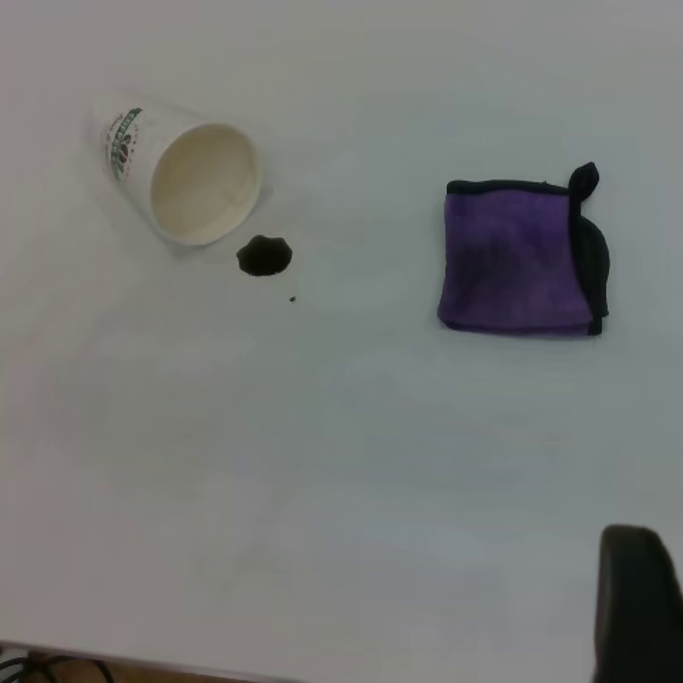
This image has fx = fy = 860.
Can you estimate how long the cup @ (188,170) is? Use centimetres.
11.4 cm
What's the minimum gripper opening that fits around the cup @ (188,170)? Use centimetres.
8.0 cm
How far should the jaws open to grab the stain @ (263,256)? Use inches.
1.4 in
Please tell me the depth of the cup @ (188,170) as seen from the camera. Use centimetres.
61.8 cm
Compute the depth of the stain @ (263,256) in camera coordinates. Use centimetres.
61.0 cm
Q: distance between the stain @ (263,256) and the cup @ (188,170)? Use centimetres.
8.3 cm
